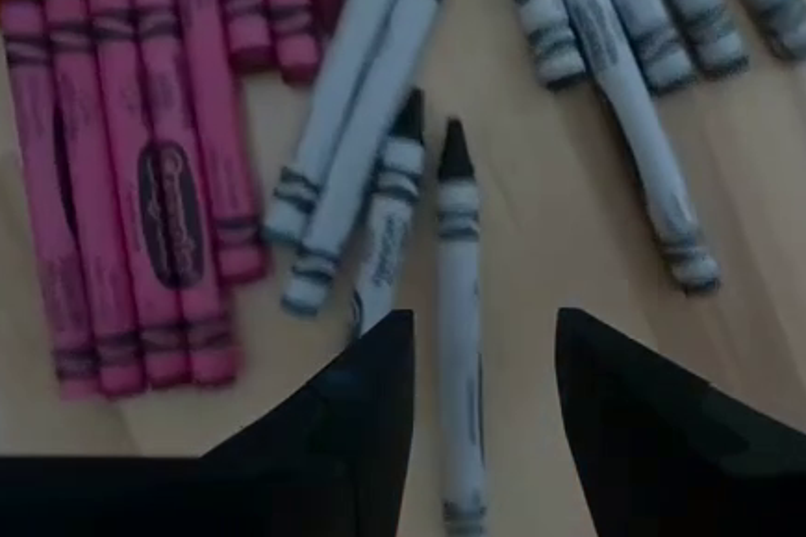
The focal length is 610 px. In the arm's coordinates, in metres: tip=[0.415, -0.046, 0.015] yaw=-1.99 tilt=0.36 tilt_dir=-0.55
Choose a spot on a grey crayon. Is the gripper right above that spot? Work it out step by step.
Grey crayon: pixel (460, 324)
Where the gripper would land: (472, 318)
Gap right in the image ~ -0.003 m
Gap up in the image ~ -0.001 m
Image right, in the arm's axes = (cos(yaw), sin(yaw)) = (cos(-1.99), sin(-1.99)) = (-0.407, -0.913)
Image up, in the arm's axes = (-sin(yaw), cos(yaw)) = (0.913, -0.407)
Move = gap right * image right + gap up * image up = -0.003 * (-0.407, -0.913) + (-0.001) * (0.913, -0.407) = (0.000, 0.003) m
Target = tip + move = (0.415, -0.046) + (0.000, 0.003) = (0.415, -0.043) m
Length of the move = sqrt(0.000**2 + 0.003**2) = 0.003 m
Lined up (within 0.02 m)? 0.003 < 0.02, so yes
